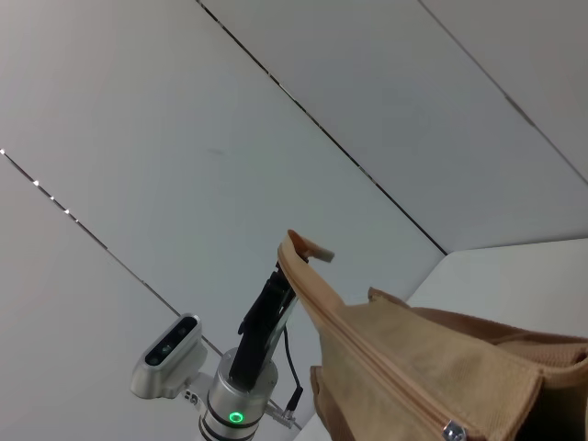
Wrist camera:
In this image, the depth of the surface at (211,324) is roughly 91.3 cm.
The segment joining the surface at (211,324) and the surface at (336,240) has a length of 25.9 cm.
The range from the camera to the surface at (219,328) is 91.5 cm.
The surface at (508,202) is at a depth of 77.5 cm.
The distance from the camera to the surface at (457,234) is 94.2 cm.
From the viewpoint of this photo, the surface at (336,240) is 98.0 cm away.
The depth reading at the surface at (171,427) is 88.4 cm.
